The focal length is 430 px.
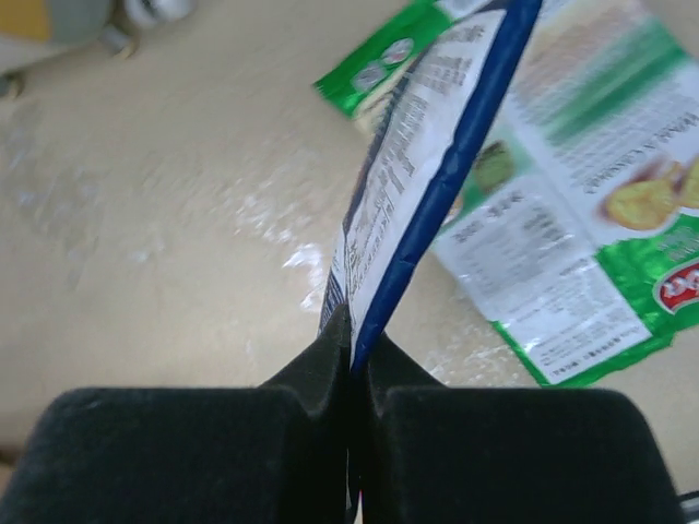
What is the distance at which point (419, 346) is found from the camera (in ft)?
1.10

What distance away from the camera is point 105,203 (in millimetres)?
379

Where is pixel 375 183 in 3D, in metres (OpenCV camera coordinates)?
(0.005, -0.023, 0.116)

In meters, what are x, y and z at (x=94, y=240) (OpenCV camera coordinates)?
(-0.240, -0.025, 0.388)

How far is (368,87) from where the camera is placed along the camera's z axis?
0.923 ft

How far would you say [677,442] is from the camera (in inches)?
12.01

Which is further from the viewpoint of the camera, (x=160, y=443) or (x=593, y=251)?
(x=593, y=251)

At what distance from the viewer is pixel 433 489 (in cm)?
3.0

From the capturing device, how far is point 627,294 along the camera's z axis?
27.4 cm

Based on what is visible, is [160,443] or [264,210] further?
[264,210]

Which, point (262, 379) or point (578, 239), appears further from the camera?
point (262, 379)

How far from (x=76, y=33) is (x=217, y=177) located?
129 mm

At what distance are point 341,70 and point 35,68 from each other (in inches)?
11.39

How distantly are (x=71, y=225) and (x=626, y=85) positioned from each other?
0.45m

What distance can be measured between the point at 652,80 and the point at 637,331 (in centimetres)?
15.6

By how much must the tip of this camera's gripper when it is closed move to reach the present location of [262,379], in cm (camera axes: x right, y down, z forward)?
(-8.1, 8.1, 22.3)

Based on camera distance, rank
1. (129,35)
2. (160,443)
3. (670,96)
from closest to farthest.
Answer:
(160,443)
(670,96)
(129,35)

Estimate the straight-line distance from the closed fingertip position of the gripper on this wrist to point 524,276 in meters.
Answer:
0.18

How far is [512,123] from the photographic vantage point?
0.899 feet

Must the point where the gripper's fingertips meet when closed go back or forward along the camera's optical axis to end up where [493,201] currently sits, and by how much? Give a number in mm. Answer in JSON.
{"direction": "forward", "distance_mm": 139}

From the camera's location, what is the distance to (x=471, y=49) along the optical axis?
0.07 metres

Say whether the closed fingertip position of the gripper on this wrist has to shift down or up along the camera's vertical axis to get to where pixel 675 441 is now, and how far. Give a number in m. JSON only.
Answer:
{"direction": "down", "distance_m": 0.110}

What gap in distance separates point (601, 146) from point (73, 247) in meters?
0.44

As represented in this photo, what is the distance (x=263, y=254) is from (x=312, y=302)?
0.185ft

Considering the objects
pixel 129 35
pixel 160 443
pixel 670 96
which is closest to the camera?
pixel 160 443

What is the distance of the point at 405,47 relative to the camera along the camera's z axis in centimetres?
27.0

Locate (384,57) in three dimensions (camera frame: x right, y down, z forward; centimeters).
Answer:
(1.8, -13.6, 27.5)
